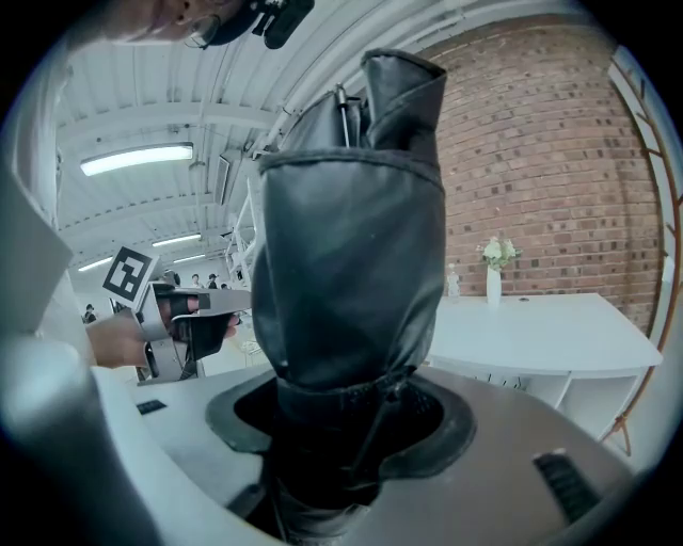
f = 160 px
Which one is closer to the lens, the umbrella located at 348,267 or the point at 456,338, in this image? the umbrella located at 348,267
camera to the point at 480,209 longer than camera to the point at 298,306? yes
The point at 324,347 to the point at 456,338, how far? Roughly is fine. 26 inches
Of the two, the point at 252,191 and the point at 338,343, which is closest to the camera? the point at 338,343
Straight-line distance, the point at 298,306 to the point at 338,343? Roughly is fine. 1 inch
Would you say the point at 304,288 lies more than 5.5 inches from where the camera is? no
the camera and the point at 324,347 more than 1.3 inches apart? yes
